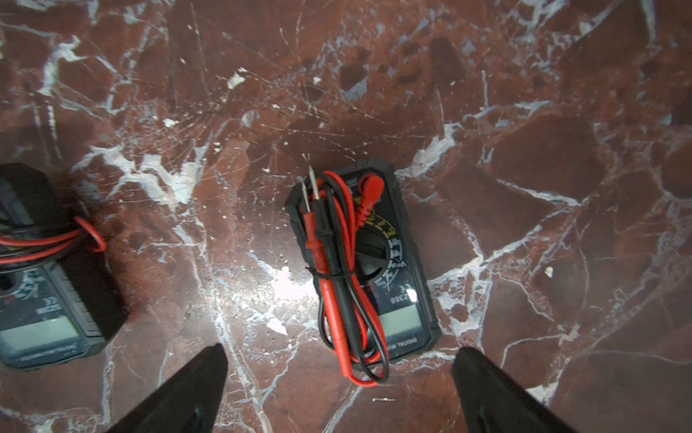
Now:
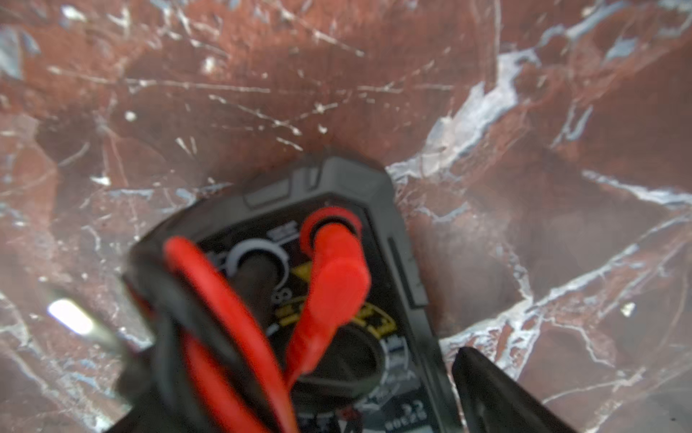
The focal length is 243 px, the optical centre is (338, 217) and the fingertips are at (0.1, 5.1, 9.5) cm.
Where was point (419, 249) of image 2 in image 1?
[411, 217]
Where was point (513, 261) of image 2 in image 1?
[466, 229]
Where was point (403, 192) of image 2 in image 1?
[402, 184]
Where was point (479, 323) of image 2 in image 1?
[451, 271]
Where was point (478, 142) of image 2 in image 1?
[438, 161]
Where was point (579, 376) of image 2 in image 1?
[529, 326]
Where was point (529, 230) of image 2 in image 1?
[473, 210]
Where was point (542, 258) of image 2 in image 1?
[484, 229]
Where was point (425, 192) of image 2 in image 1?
[414, 185]
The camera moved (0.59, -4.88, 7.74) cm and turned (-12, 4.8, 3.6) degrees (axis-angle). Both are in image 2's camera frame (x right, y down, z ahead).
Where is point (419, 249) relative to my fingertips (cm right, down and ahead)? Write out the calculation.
In image 1: (411, 217)
Lens distortion: small
Without the rotation = (411, 217) rotated by (12, -4.8, -3.6) degrees = (389, 162)
Parallax in y = 162 - 249 = -87 px
Pixels from centre = 162 - 217 = -55 px
Depth = (focal length * move down - pixels from centre * move ahead) / parallax = (243 * (-4.88) - (-55) * 7.74) / (-87) = (-1185.84 - (-425.7)) / (-87) = -760.14 / (-87) = 8.7 cm
Right of the camera = (x - centre x) * depth / focal length = (419 - 338) * 8.7 / 243 = 2.9 cm
Down from the camera = (y - centre y) * depth / focal length = (249 - 217) * 8.7 / 243 = 1.1 cm
From the fingertips = (right, down, depth) - fingertips = (2.9, 1.1, 8.7) - (0.1, 5.1, 9.5) = (2.8, -4.0, -0.8) cm
Between the fingers? no
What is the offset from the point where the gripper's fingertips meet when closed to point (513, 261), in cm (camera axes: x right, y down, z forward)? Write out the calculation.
In image 1: (466, 229)
Lens distortion: small
Without the rotation = (466, 229) rotated by (12, -4.8, -3.6) degrees = (442, 171)
Parallax in y = 171 - 261 = -90 px
Pixels from centre = 171 - 217 = -46 px
Depth = (focal length * move down - pixels from centre * move ahead) / parallax = (243 * (-4.88) - (-46) * 7.74) / (-90) = (-1185.84 - (-356.04)) / (-90) = -829.8 / (-90) = 9.2 cm
Right of the camera = (x - centre x) * depth / focal length = (513 - 338) * 9.2 / 243 = 6.6 cm
Down from the camera = (y - centre y) * depth / focal length = (261 - 217) * 9.2 / 243 = 1.7 cm
From the fingertips = (right, down, depth) - fingertips = (6.6, 1.7, 9.2) - (0.1, 5.1, 9.5) = (6.5, -3.4, -0.3) cm
Between the fingers? no
